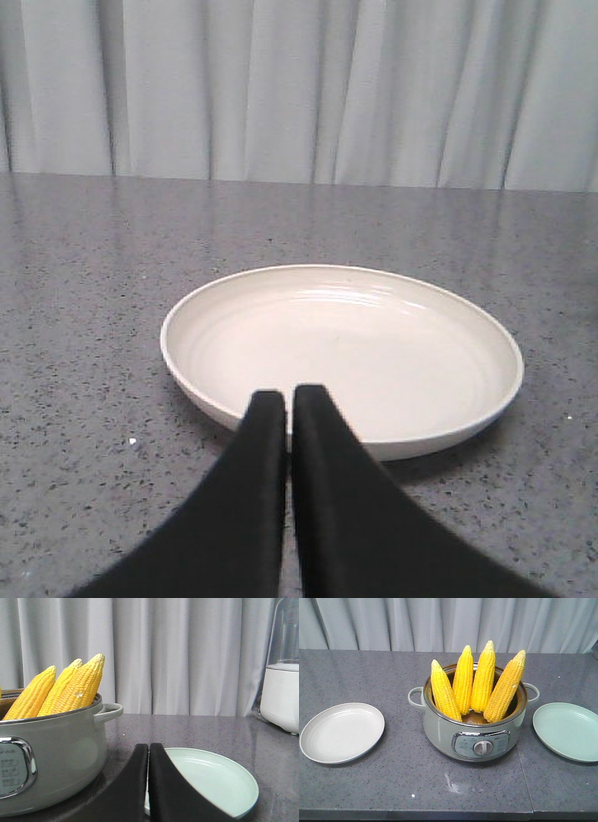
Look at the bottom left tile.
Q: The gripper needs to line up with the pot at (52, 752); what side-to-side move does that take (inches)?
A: left 4.7in
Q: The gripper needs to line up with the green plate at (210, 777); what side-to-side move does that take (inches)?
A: right 4.1in
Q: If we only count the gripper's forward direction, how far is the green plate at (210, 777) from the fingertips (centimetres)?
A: 21.8cm
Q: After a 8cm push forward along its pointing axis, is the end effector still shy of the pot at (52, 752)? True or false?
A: true
